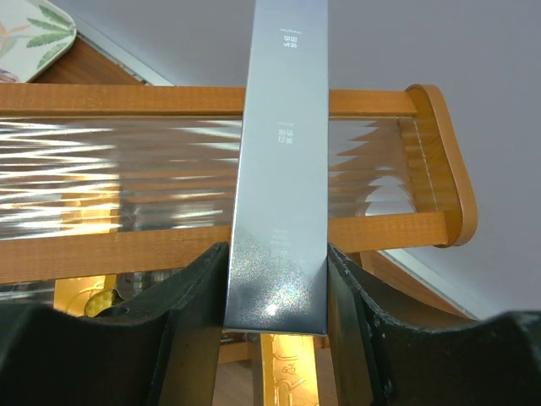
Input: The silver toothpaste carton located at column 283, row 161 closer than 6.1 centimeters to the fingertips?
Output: Yes
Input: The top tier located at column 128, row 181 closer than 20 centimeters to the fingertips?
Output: Yes
